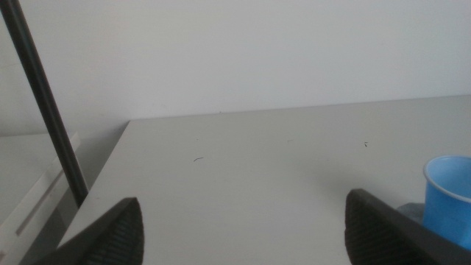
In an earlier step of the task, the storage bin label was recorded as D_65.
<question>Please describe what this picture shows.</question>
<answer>The picture shows a grey tabletop against a pale wall, with a blue cup-like object at the right, a dark slanted pole at the left, and two blurred dark gripper fingers at the bottom.</answer>
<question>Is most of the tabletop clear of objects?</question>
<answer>Yes, most of the tabletop is clear.</answer>
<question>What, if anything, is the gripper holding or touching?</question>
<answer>Nothing visible</answer>
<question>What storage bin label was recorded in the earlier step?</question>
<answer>The recorded storage bin label was D_65.</answer>
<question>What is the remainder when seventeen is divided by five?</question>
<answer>The remainder is two.</answer>
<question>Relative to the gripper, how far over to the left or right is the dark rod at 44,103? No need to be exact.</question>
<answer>Best guess: 244 millimeters to the left.</answer>
